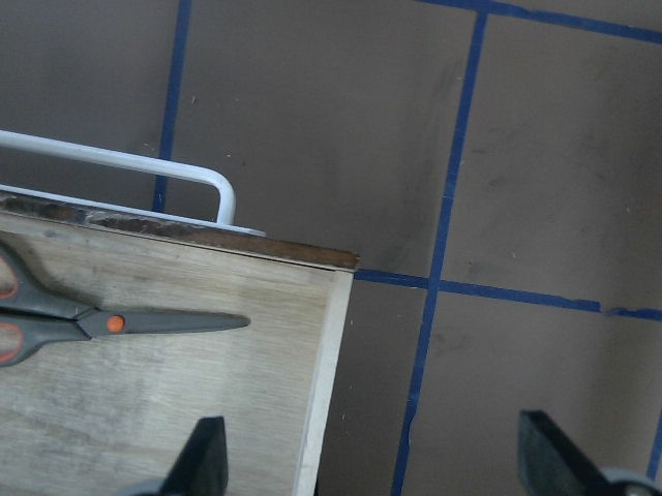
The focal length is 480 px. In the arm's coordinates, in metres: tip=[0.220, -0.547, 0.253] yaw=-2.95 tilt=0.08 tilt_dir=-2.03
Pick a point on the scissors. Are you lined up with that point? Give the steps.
Scissors: at (37, 317)
Going straight down, the gripper lands at: (334, 304)
Offset right in the image ≈ -0.188 m
Offset up in the image ≈ 0.015 m, ignoring height (the point only appears below the landing spot because of the viewpoint)
Image right, in the arm's axes = (cos(yaw), sin(yaw)) = (cos(-2.95), sin(-2.95)) = (-0.982, -0.190)
Image up, in the arm's axes = (-sin(yaw), cos(yaw)) = (0.190, -0.982)
Move = offset right × image right + offset up × image up = -0.188 × (-0.982, -0.190) + 0.015 × (0.190, -0.982) = (0.187, 0.021) m
Target = tip + move = (0.220, -0.547) + (0.187, 0.021) = (0.407, -0.526) m
Length of the move = √(0.187² + 0.021²) = 0.188 m
Lined up (within 0.02 m)? 0.188 ≥ 0.02, so no
